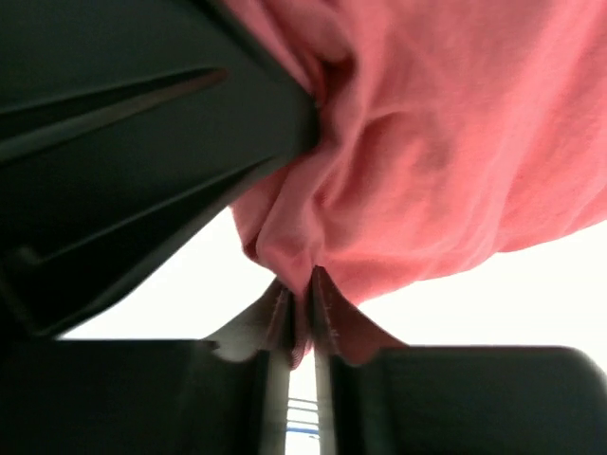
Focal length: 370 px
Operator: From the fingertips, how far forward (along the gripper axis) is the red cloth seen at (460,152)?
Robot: about 3.3 centimeters
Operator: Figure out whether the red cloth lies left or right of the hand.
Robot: right
